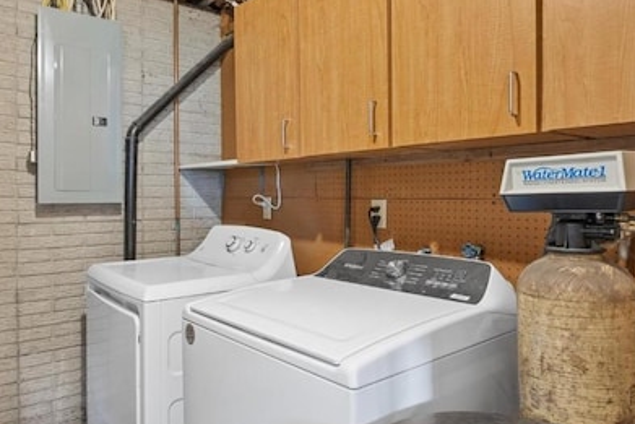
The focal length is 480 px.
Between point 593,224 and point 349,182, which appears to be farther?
point 349,182

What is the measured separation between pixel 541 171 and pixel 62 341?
238cm

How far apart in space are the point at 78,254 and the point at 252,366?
1693 millimetres

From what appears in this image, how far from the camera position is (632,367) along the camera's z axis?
1172mm

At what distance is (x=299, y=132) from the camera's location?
77.4 inches

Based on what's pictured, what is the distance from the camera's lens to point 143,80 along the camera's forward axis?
8.83 feet

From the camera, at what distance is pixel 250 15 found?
7.13 ft

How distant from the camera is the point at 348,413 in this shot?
3.33ft

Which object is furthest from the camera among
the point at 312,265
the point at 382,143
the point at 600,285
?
the point at 312,265

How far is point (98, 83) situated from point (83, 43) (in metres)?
0.22

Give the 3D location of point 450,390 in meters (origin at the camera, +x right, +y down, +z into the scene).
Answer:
(0.32, 0.44, 1.26)

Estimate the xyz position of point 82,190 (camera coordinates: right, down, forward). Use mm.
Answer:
(-1252, -112, 2405)

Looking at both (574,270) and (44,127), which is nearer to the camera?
(574,270)

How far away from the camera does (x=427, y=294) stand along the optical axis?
5.10 feet

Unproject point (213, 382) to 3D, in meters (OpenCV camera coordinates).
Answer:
(-0.30, 0.49, 1.37)

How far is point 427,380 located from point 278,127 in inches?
49.1

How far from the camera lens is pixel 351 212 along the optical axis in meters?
2.30

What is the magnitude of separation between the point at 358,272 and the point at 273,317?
572 mm

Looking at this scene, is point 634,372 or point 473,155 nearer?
point 634,372

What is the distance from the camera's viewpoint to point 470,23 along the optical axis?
1395 mm

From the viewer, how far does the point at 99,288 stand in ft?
6.53

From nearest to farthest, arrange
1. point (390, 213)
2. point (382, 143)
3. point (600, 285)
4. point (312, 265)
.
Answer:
1. point (600, 285)
2. point (382, 143)
3. point (390, 213)
4. point (312, 265)

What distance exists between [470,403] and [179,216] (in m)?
2.08
